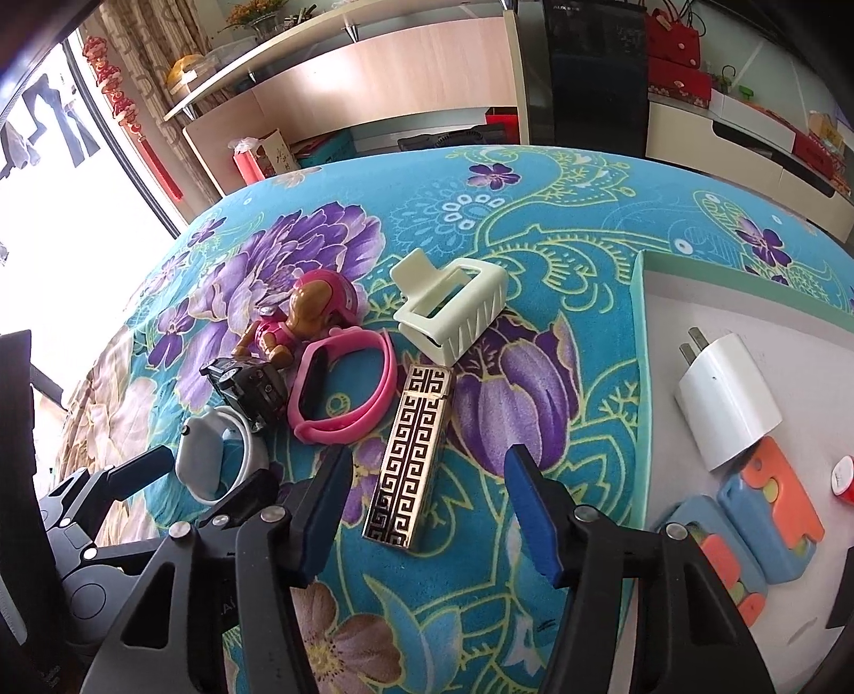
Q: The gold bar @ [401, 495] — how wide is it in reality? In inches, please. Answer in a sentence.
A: It measures about 0.9 in.
